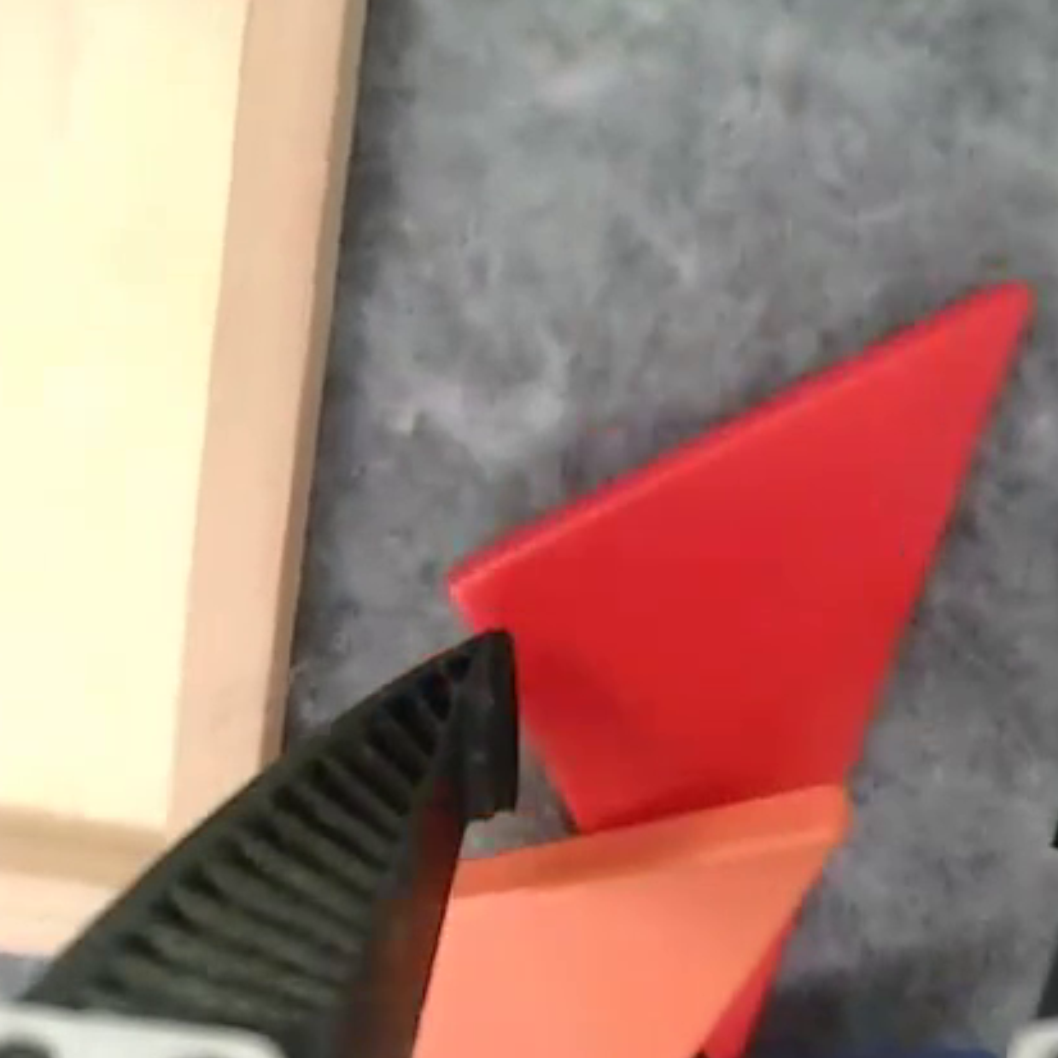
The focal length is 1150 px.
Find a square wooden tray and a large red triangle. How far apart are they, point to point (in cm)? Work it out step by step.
Square wooden tray: at (55, 111), depth ≈ 12.1 cm
Large red triangle: at (710, 610), depth ≈ 12.5 cm
Difference in the image plane ≈ 8.7 cm
Depth difference = 12.5 - 12.1 = 0.4 cm
Distance = √(difference in the image plane² + depth difference²) = √(8.7² + 0.4²) = 8.7 cm
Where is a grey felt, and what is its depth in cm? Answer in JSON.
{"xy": [698, 131], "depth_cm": 12.3}
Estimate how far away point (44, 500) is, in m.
0.129
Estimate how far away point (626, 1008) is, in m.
0.129
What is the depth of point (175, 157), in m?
0.122
